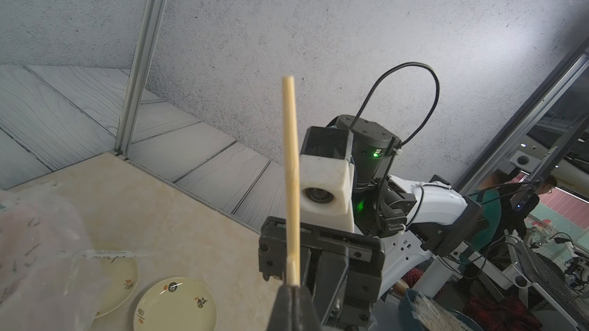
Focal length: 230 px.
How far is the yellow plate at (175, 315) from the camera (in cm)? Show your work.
Actual size ≈ 15.1 cm
Edges: (134, 316), (217, 316)
Apparent size = 217 − 134 = 83 px
Depth = focal length × actual size / apparent size = 230 × 15.1 / 83 = 41.8 cm
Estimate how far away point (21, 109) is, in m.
0.45
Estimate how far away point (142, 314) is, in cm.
42.2
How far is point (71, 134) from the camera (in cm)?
57.7
